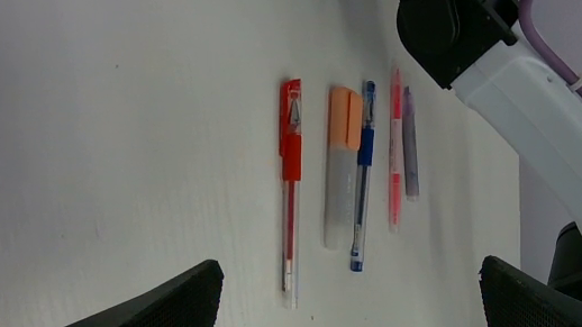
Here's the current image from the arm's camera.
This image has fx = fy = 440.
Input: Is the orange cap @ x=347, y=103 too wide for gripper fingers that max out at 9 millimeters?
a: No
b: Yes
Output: b
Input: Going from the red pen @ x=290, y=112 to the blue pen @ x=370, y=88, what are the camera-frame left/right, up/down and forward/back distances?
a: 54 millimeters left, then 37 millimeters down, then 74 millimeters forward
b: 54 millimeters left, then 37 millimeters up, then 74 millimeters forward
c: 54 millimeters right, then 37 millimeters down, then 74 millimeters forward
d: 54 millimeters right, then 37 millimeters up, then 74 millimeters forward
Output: d
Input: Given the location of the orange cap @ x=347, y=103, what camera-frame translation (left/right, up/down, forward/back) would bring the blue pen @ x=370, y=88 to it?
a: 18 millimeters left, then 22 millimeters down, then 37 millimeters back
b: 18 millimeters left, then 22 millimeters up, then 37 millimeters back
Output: a
